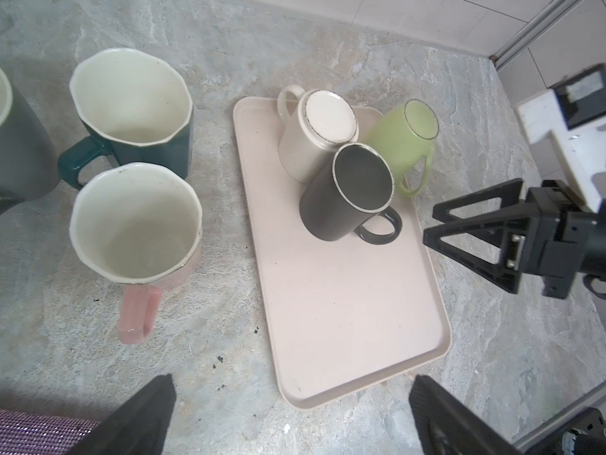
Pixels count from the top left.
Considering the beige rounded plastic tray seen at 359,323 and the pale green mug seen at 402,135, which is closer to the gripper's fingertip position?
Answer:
The beige rounded plastic tray
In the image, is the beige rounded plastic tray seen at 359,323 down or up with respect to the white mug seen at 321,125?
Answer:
Down
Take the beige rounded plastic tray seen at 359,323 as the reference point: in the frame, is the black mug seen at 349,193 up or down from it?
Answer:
Up
